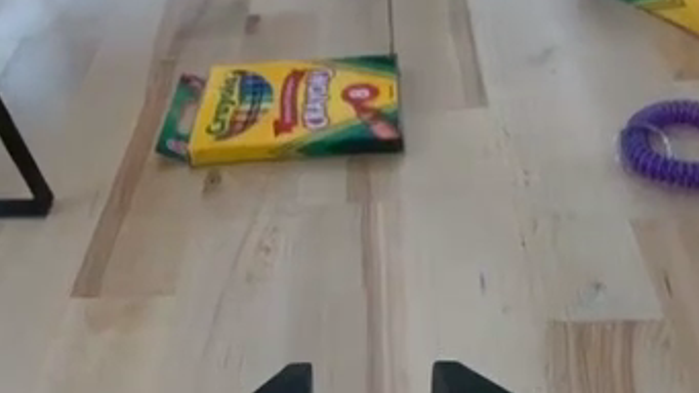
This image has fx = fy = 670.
the spot at x=275, y=351 distance from viewpoint (centimetres): 23
the spot at x=492, y=152 vs the spot at x=101, y=306 nearer: spot at x=101, y=306
the spot at x=677, y=293 distance from viewpoint (centimetres): 23
the spot at x=247, y=283 camera distance (centimetres): 25
depth to the spot at x=634, y=314 (centimetres): 23
